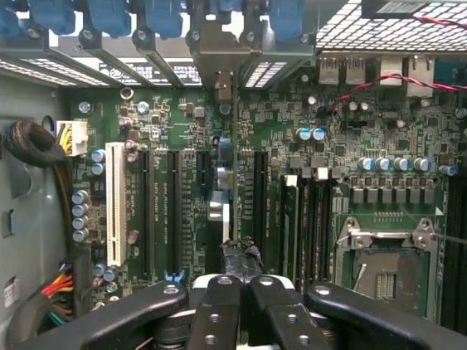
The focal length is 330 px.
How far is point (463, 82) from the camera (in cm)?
22.9
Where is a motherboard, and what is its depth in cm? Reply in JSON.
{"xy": [333, 183], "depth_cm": 22.3}
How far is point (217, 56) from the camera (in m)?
0.129
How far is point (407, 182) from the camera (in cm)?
23.7
